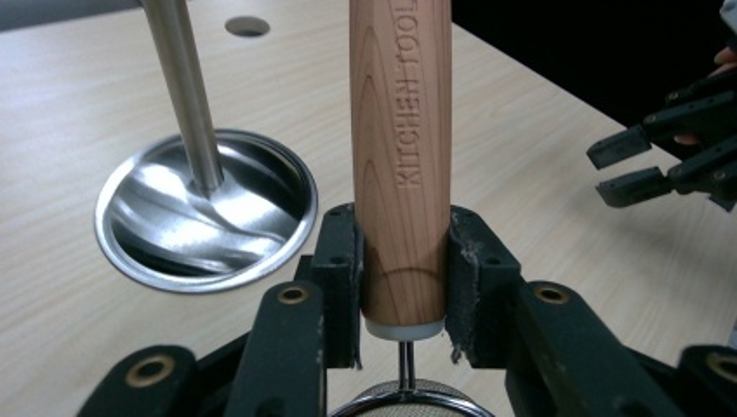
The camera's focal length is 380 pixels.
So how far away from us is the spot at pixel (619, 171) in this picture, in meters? 0.37 m
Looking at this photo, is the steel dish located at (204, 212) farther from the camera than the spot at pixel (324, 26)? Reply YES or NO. NO
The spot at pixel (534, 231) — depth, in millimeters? 313 mm
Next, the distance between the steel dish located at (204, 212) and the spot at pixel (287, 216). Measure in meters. 0.06 m
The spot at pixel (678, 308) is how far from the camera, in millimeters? 290 mm
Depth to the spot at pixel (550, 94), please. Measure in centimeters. 46 cm
